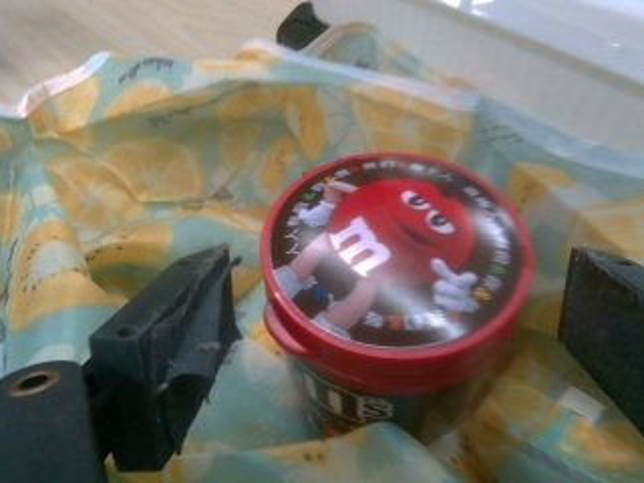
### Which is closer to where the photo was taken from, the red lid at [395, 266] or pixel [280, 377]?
It's the red lid at [395, 266].

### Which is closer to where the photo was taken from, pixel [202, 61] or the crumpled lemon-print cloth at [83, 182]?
It's pixel [202, 61].

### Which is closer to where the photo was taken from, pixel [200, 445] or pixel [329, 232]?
It's pixel [329, 232].

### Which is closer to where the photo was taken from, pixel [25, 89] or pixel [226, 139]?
It's pixel [226, 139].

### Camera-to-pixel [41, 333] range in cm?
The depth is 10.9 centimetres.

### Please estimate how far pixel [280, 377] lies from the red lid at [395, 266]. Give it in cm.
I'd say 8.0 centimetres.

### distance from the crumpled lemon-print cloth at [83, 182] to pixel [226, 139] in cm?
I'd say 6.5 centimetres.

